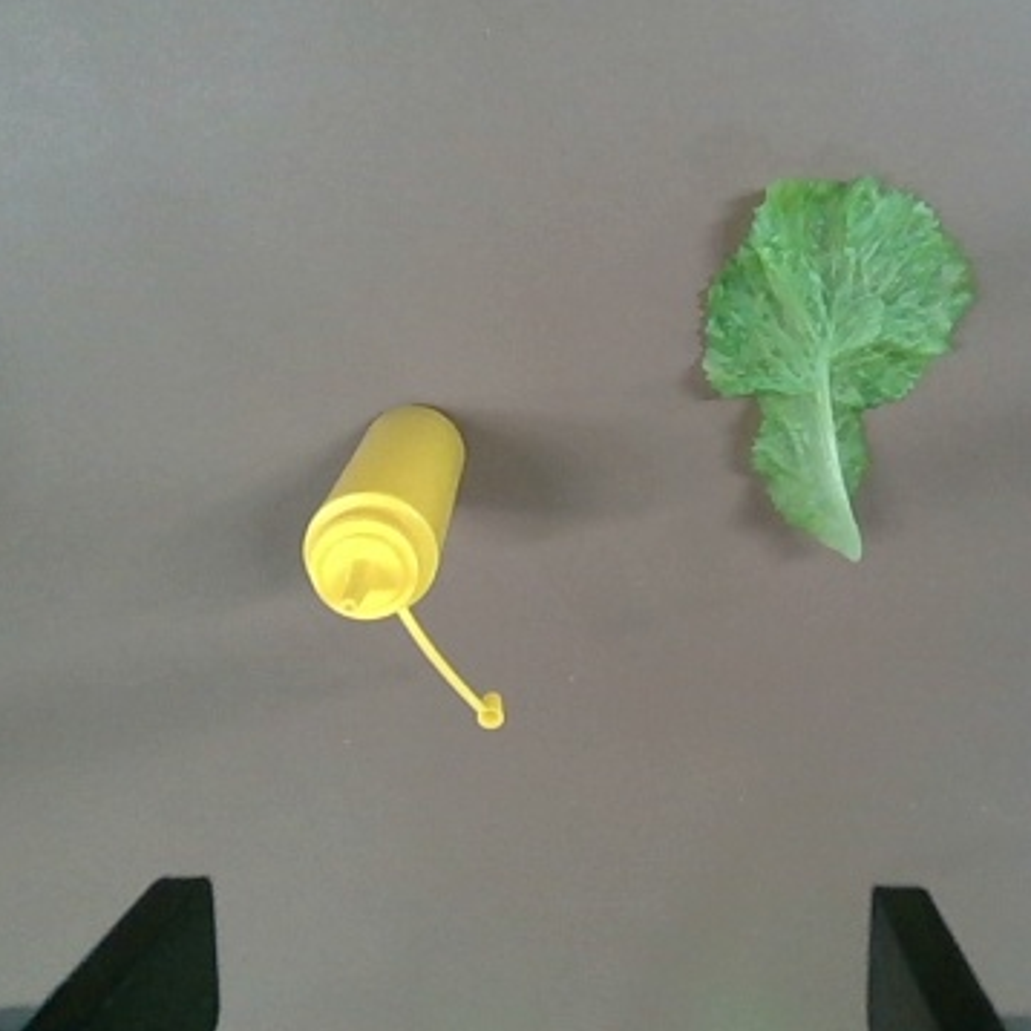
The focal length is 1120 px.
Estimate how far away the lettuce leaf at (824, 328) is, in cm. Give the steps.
True size: about 14.1 cm
Endpoints: (761, 475), (887, 187)
Size in pixels = sqrt((887 - 761)^2 + (475 - 187)^2) = 314 px
Depth = focal length * true size / size in pixels = 1120 * 14.1 / 314 = 50.3 cm
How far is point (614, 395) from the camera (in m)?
0.53
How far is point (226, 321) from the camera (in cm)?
50.1
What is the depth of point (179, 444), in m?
0.52
